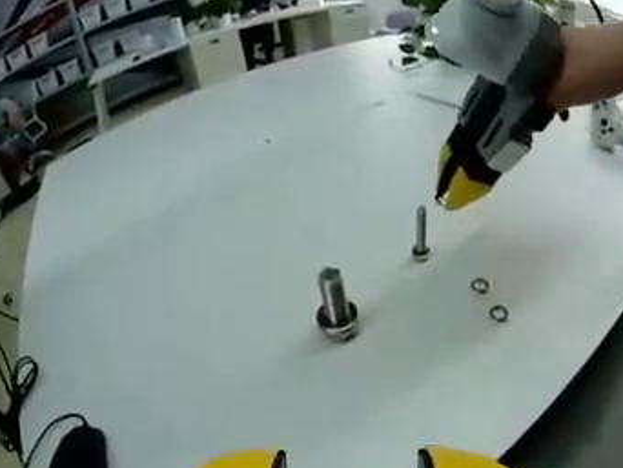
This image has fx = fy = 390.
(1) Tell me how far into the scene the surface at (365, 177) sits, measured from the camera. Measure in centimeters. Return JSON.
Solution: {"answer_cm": 52.6}
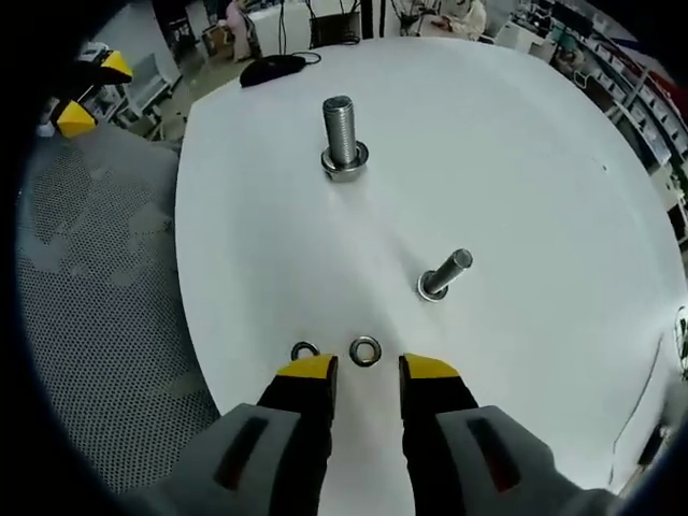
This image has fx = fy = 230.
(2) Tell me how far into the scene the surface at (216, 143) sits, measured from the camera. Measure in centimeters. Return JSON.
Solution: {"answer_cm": 20.9}
